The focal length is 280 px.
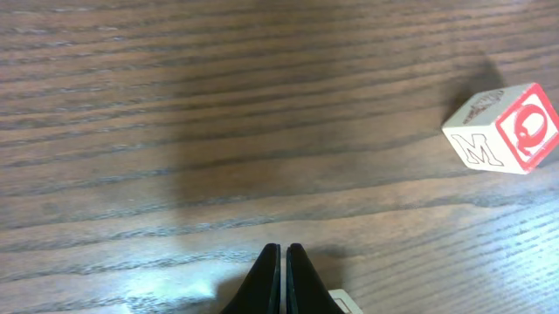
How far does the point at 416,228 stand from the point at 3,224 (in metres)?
0.183

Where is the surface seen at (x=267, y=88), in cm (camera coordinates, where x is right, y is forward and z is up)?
(-0.6, 12.8, 3.1)

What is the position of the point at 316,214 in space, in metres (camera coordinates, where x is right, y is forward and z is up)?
(0.017, 0.136, -0.027)

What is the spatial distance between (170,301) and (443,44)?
0.182 metres

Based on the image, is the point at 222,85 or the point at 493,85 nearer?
the point at 222,85

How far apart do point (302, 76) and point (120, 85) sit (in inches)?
3.05

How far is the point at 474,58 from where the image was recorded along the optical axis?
150mm

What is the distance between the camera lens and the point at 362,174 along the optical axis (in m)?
0.140

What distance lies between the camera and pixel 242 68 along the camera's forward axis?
0.409ft

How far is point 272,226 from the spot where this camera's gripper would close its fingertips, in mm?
37

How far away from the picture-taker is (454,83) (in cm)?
14.8

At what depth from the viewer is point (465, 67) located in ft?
0.489

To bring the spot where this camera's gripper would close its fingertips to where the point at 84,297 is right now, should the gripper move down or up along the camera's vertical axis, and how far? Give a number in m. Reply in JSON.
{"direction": "down", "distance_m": 0.024}

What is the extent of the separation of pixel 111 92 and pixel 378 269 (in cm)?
14.9

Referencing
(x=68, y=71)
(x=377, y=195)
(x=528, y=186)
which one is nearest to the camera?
(x=68, y=71)

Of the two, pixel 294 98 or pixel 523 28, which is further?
pixel 523 28

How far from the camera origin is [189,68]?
0.120m

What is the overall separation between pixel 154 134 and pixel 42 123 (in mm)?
41

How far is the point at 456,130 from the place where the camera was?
13.9 cm

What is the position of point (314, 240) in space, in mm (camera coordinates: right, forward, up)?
(15, 136, -40)

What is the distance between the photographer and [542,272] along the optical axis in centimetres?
16.8

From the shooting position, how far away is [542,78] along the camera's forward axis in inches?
6.31

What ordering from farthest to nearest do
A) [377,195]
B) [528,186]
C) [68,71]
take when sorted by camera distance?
[528,186], [377,195], [68,71]

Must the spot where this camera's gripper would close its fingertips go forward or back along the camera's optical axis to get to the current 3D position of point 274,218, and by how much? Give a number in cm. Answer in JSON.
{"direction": "forward", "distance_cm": 3.6}

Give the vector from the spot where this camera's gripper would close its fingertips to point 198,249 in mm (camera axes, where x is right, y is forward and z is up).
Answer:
(-36, 30, -7)

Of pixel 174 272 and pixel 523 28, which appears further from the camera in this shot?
pixel 523 28

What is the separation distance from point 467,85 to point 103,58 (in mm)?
175
